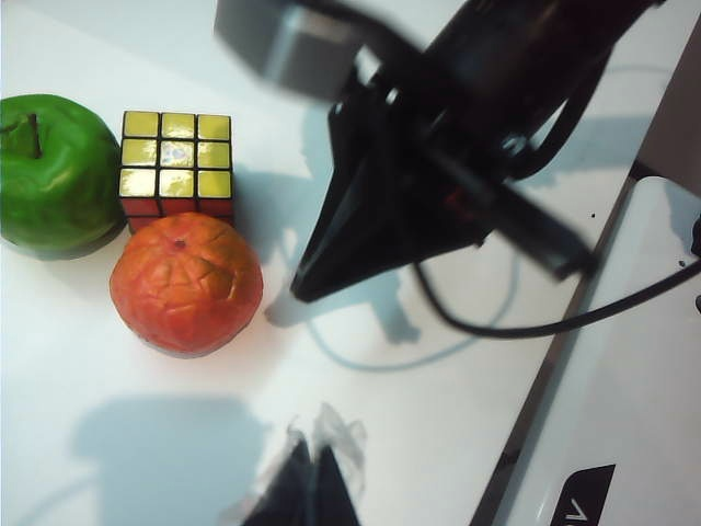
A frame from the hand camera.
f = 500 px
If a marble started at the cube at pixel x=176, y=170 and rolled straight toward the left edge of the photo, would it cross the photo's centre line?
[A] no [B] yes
A
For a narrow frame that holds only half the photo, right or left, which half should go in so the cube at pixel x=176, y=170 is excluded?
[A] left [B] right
B
